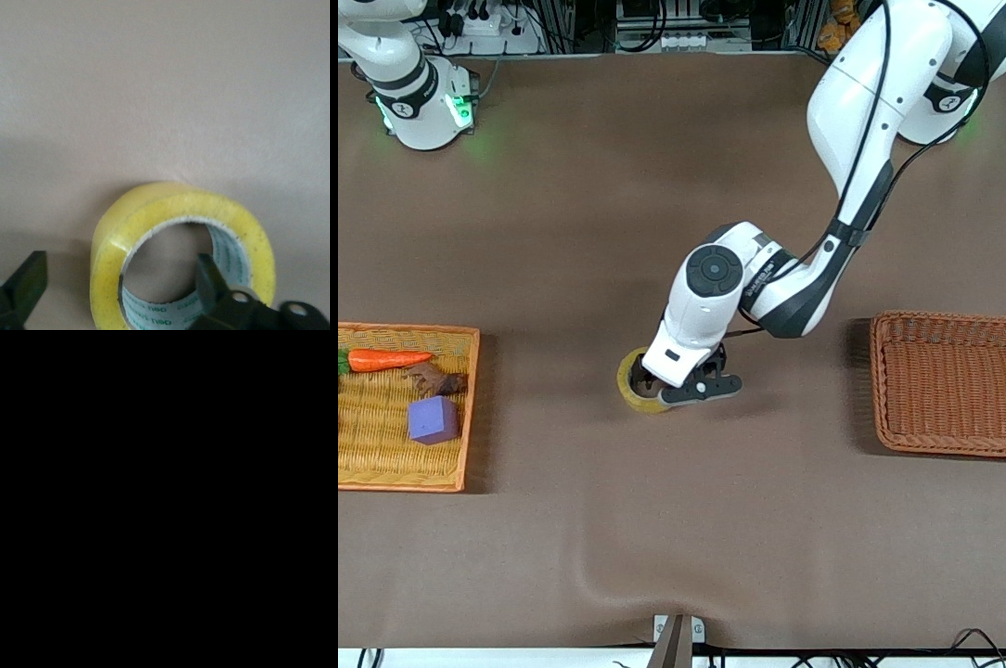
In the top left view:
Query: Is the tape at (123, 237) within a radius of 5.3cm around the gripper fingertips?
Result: Yes
